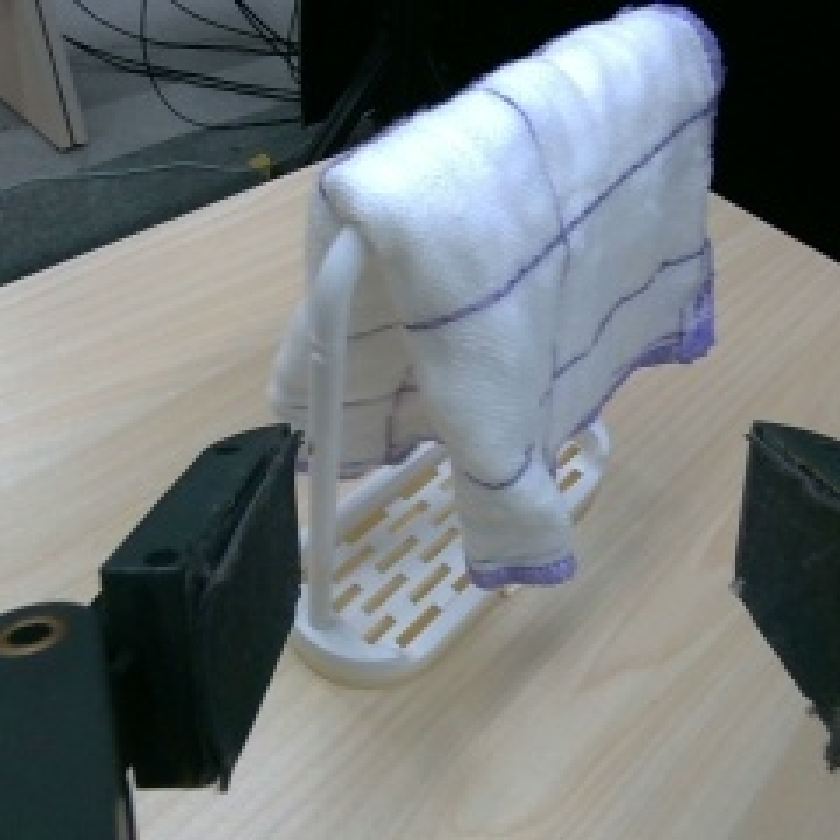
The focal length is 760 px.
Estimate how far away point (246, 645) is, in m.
0.078
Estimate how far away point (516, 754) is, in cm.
27.1
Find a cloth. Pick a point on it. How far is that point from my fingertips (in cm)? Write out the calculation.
Where the fingertips would meet: pixel (527, 470), depth: about 11.4 cm
Cloth: pixel (519, 201), depth: about 15.9 cm
Ahead = object depth - fingertip depth = 15.9 - 11.4 = 4.5 cm
Right of the fingertips: about 0.2 cm
Down from the fingertips: about -5.3 cm
Distance = sqrt(ahead^2 + right^2 + down^2) = sqrt(4.5^2 + 0.2^2 + (-5.3)^2) = 7.0 cm
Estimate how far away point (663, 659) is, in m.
0.303
